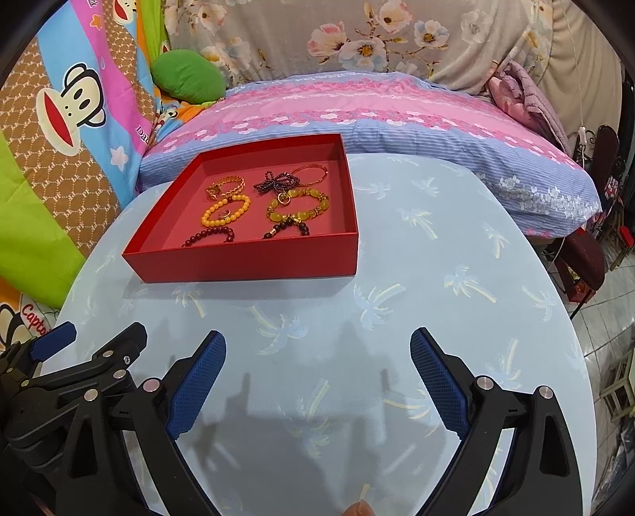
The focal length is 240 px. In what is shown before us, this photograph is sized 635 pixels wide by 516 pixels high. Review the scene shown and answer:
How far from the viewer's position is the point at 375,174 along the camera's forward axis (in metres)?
0.33

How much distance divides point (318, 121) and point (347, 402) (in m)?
0.48

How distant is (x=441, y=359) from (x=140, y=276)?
11.38 inches

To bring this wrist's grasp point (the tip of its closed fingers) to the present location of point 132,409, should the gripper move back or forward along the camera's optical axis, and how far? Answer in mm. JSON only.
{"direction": "back", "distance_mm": 81}

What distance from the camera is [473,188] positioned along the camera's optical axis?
0.30 m

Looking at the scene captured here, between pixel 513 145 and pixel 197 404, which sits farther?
pixel 513 145

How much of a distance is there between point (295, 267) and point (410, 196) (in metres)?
0.18

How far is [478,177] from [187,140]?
2.133 feet

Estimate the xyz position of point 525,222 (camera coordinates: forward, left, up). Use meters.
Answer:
(0.414, -0.478, 0.103)

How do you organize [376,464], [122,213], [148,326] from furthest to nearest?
[122,213] → [148,326] → [376,464]

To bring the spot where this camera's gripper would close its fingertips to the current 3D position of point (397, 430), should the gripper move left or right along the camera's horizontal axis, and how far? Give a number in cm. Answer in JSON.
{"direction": "right", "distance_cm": 5.2}

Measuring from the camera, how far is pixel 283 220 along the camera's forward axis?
0.907 feet

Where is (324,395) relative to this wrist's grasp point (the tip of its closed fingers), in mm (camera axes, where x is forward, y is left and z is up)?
(26, -3, -53)

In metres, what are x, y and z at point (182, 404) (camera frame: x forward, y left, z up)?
(0.062, 0.045, -0.045)

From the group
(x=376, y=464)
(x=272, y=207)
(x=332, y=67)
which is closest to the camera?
(x=376, y=464)

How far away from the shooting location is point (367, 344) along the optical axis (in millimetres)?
177

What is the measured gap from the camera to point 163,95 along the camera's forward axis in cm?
61.6

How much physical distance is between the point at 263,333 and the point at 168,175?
1.512 feet

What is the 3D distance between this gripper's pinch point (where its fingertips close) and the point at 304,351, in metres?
0.06

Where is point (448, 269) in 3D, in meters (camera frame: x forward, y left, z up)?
(0.214, -0.125, -0.002)

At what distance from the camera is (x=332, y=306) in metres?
0.20

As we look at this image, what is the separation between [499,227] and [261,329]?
29.9 centimetres

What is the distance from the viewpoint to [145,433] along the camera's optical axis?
1.62 inches

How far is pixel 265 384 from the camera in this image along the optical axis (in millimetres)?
163

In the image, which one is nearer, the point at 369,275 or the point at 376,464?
the point at 376,464

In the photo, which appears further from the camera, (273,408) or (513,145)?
(513,145)

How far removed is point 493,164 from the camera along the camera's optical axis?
37.5 centimetres
